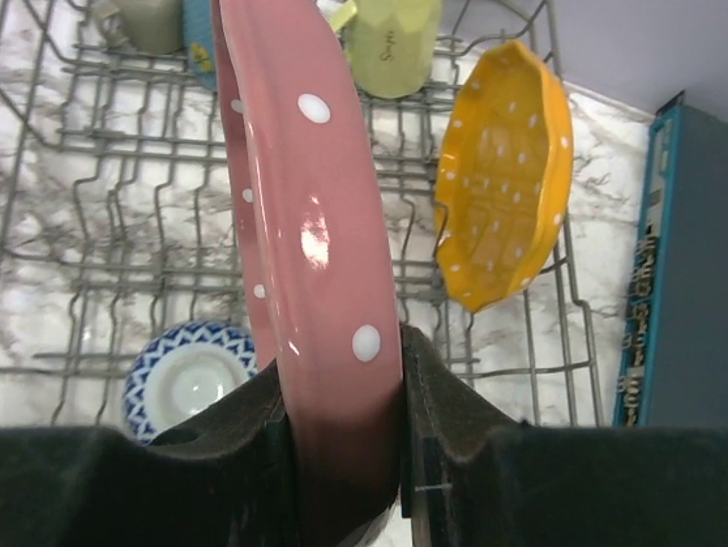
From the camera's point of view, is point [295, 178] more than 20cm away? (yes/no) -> No
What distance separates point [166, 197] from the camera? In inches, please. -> 17.4in
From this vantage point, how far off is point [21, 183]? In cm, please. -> 42.8cm
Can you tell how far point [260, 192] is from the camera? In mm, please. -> 91mm
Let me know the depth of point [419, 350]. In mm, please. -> 122mm
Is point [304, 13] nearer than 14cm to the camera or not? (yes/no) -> Yes
